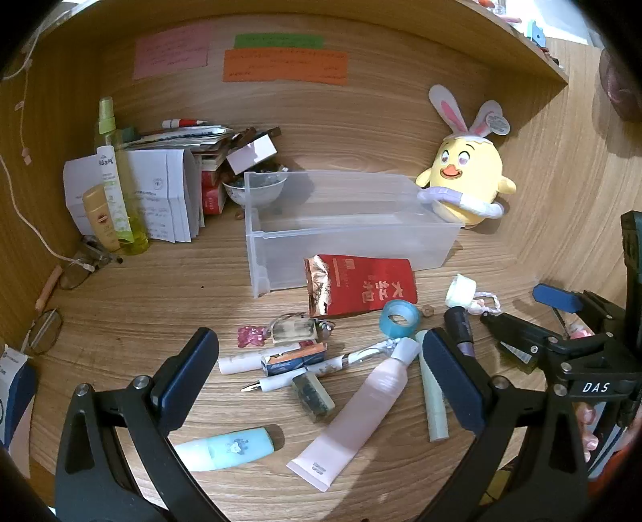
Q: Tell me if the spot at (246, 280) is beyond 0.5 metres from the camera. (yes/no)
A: No
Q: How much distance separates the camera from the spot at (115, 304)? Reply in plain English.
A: About 0.210 metres from the camera.
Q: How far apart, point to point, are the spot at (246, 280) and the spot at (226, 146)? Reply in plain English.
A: That's roughly 0.220 metres.
